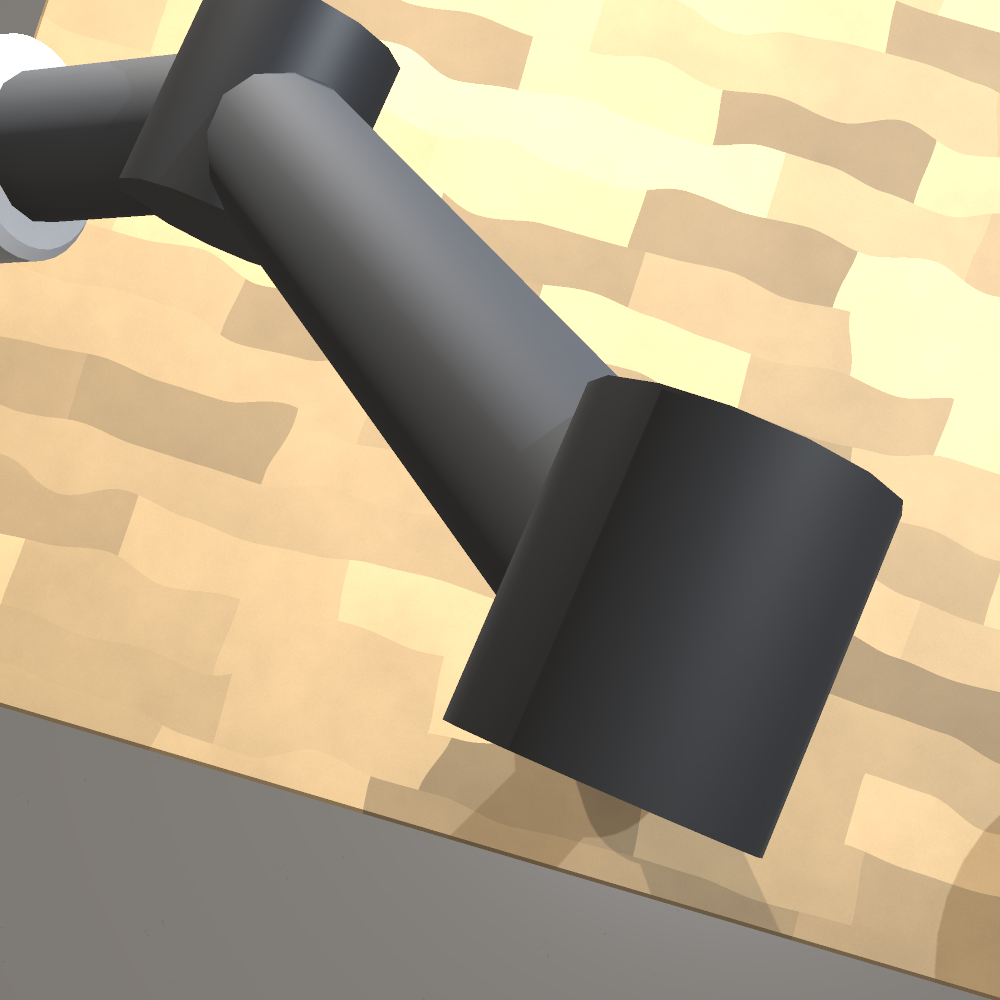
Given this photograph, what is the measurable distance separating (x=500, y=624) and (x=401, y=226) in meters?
0.12

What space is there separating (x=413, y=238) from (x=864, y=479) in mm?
125

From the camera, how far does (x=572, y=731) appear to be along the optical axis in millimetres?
252

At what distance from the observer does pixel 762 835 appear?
10.33 inches

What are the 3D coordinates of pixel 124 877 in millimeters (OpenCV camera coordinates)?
(-354, 356, 1702)

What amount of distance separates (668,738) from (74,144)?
0.28m

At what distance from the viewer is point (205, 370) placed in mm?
866

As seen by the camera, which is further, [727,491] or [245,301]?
[245,301]

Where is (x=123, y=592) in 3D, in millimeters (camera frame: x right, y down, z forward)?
(-178, 44, 853)

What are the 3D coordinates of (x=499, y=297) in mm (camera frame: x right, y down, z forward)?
(0, -37, 329)

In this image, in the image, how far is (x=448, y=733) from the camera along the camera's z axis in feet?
2.77

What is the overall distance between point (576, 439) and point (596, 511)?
0.02 meters

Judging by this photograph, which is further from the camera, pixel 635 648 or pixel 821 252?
pixel 821 252

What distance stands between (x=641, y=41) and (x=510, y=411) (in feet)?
2.06

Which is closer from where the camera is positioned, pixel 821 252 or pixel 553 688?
pixel 553 688

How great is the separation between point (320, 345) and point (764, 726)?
0.501 feet

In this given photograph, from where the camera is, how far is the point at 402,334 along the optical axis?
13.03 inches

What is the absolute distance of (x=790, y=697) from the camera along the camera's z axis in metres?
0.26

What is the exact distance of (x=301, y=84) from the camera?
42.9 cm

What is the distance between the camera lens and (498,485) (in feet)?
0.95

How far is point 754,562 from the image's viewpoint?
0.25 m
